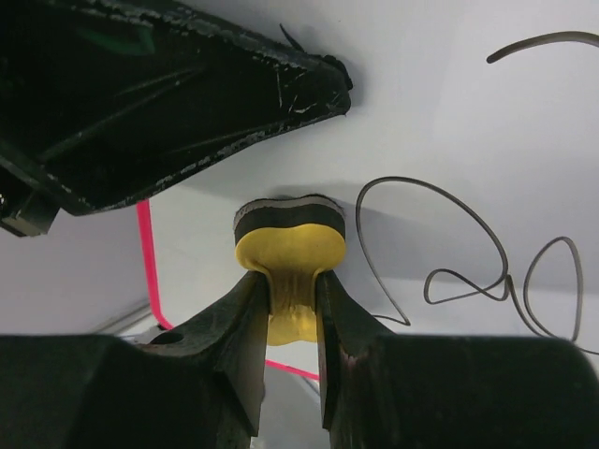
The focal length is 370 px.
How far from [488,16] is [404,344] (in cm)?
8.6

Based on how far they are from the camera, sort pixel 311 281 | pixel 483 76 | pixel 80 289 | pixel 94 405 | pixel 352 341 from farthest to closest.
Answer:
1. pixel 80 289
2. pixel 311 281
3. pixel 483 76
4. pixel 352 341
5. pixel 94 405

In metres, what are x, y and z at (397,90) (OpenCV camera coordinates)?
(0.026, -0.038, 0.106)

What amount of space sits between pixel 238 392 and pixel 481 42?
0.330 feet

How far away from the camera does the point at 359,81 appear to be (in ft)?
0.352

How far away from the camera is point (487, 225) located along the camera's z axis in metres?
0.125

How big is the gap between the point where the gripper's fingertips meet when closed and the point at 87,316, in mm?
753

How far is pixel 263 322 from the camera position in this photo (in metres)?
0.122

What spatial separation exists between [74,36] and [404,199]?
0.338 ft

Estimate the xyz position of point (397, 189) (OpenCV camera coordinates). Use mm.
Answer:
(31, -11, 127)

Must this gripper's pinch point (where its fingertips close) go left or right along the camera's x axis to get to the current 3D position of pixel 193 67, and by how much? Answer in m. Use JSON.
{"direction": "left", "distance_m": 0.021}

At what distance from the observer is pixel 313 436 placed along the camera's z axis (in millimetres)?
601

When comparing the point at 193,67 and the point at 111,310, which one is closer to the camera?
the point at 193,67

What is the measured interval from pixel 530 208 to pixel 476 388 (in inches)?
4.12

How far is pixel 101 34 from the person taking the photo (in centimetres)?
7.7

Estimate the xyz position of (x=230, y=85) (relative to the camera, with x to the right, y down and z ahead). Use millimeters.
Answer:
(-18, -33, 89)

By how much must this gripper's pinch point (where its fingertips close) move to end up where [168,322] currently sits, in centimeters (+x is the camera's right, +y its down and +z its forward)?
(-8.4, 4.6, 8.8)

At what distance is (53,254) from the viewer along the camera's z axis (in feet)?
2.062

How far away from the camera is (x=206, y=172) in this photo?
0.487 feet

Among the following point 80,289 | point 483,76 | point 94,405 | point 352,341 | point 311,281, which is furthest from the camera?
point 80,289

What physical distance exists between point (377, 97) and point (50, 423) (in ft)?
0.342

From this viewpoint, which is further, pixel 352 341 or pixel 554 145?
pixel 554 145

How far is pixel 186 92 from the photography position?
0.291 ft

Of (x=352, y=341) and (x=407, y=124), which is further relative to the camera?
(x=407, y=124)

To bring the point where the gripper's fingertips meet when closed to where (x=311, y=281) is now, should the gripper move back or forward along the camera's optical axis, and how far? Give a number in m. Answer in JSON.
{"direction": "back", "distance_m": 0.027}

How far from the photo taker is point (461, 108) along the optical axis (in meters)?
0.103

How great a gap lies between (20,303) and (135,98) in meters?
0.712
